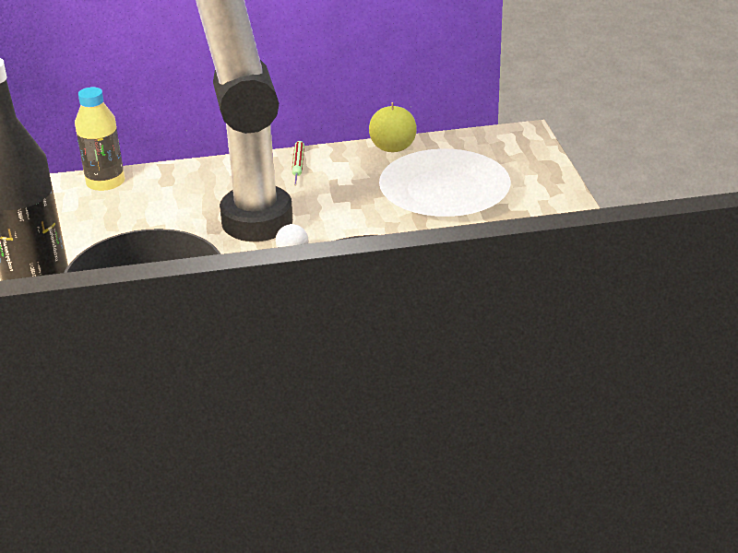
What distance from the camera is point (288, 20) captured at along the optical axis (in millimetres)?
1900

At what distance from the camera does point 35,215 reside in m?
1.326

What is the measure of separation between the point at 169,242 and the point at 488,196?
0.425 meters

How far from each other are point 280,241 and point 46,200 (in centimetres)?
28.1

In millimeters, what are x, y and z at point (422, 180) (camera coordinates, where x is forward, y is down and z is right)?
(1624, -126, 69)

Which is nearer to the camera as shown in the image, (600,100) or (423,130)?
(423,130)

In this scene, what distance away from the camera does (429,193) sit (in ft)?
5.239

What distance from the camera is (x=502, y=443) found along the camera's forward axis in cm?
103.4

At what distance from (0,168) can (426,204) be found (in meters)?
0.539

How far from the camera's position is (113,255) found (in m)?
1.375

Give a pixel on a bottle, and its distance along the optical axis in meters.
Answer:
(98, 142), 1.589 meters

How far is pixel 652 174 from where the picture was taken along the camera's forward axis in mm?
3163

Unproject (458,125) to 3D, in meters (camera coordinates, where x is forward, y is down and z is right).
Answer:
(2.059, -0.250, 0.149)

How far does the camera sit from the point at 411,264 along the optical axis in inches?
35.91

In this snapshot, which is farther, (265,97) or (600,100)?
(600,100)

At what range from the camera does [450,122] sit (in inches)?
80.80

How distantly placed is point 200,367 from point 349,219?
2.128ft

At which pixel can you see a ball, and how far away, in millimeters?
(291, 236), 1465 millimeters

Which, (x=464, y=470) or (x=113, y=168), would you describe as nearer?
(x=464, y=470)
